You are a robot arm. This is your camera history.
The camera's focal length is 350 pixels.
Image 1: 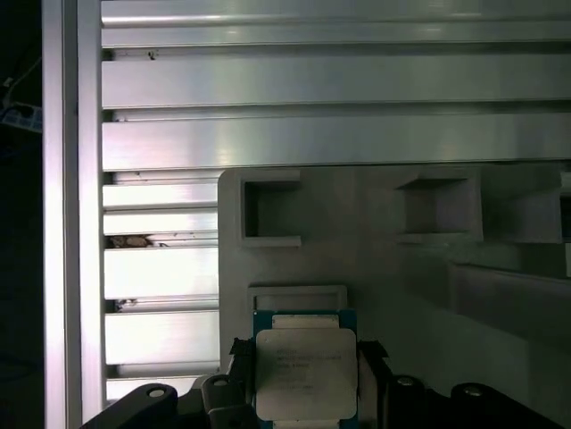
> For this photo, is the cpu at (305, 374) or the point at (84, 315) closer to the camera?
Looks like the cpu at (305, 374).
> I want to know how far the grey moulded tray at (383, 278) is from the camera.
Somewhere near 21.6 cm.
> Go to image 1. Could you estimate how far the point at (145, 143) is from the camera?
Its depth is about 22.1 cm.
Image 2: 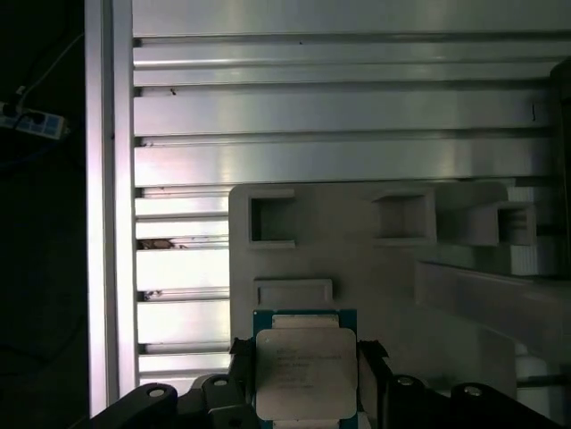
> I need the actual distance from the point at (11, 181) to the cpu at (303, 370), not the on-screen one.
124.8 cm or so.
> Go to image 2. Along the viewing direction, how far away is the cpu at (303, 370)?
About 14.2 cm.
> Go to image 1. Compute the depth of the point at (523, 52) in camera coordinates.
Depth: 23.2 cm.
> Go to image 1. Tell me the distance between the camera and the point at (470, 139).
Its depth is about 22.7 cm.
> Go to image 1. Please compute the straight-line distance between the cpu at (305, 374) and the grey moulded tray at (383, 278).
About 9.3 cm, straight-line.
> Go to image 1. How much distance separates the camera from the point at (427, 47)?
Around 23.0 cm.
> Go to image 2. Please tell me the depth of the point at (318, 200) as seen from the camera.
Roughly 26.9 cm from the viewpoint.
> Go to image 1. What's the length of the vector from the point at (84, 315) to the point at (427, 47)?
27.8 cm or so.
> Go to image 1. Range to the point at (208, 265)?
Maybe 21.9 cm.
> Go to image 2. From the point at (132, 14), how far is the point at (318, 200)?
Close to 20.8 cm.
